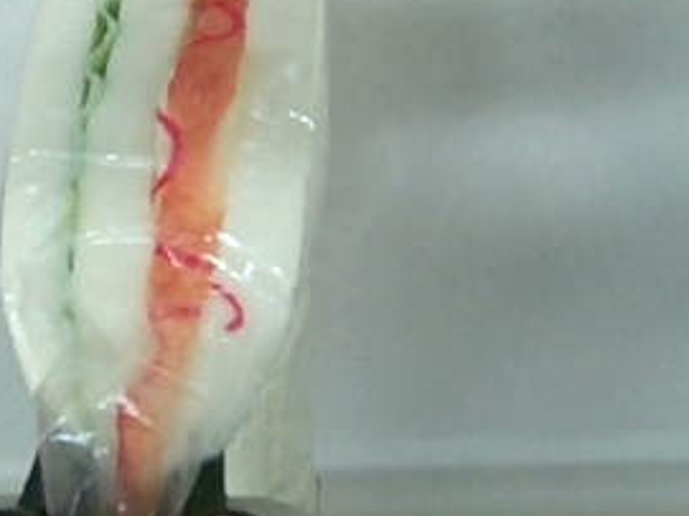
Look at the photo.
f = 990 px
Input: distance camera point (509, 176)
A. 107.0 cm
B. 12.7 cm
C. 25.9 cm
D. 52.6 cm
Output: C
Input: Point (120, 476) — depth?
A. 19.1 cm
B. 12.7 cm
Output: B
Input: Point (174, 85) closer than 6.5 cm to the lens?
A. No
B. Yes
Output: A
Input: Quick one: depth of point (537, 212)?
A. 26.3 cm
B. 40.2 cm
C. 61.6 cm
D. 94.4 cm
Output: A
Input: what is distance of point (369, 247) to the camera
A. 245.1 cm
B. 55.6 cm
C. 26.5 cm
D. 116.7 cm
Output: C
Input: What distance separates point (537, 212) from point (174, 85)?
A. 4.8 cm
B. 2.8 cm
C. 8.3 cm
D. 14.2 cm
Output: D
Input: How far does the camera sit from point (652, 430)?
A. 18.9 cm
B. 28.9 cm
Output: B
